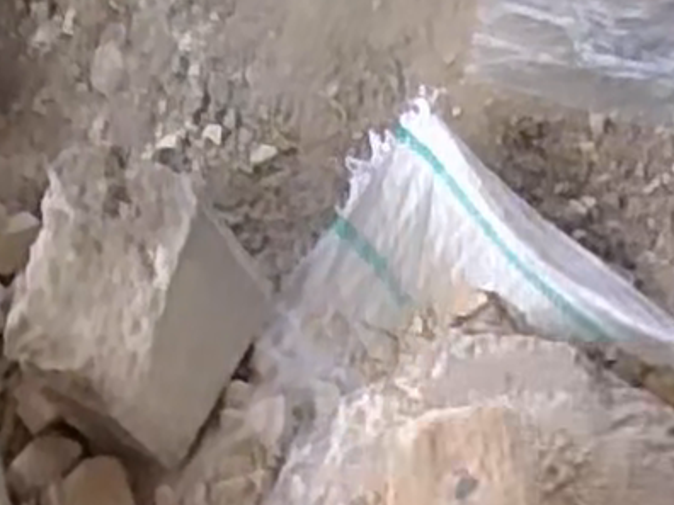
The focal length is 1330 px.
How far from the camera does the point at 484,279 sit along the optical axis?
2.234 feet

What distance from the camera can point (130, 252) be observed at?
0.60m

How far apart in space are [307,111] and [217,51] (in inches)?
2.57

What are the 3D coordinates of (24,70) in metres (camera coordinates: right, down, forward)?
(-0.178, -0.104, 0.754)

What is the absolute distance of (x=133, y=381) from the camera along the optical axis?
1.964ft

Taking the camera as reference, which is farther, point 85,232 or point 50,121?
point 50,121

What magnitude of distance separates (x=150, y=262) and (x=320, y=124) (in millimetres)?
171

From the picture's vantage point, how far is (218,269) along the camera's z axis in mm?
628

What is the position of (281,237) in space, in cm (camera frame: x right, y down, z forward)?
(-2.9, -0.8, 70.5)

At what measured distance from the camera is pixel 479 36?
74.2 cm

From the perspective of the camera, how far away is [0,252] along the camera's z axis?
0.69 meters

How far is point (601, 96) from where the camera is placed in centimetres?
73.7

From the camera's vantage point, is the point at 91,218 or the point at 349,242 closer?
the point at 91,218

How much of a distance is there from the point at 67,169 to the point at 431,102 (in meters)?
0.18

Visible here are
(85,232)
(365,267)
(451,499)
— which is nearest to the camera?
(451,499)

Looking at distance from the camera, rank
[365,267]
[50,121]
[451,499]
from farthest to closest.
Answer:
[50,121], [365,267], [451,499]

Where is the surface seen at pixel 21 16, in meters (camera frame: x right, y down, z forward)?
(-0.184, -0.138, 0.768)

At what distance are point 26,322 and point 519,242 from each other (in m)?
0.24

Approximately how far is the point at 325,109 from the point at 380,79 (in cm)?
3.7

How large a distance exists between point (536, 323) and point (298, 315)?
122 mm

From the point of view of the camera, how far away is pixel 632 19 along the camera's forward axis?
739 mm

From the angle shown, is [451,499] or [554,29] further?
[554,29]

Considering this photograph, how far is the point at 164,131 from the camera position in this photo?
2.418 feet
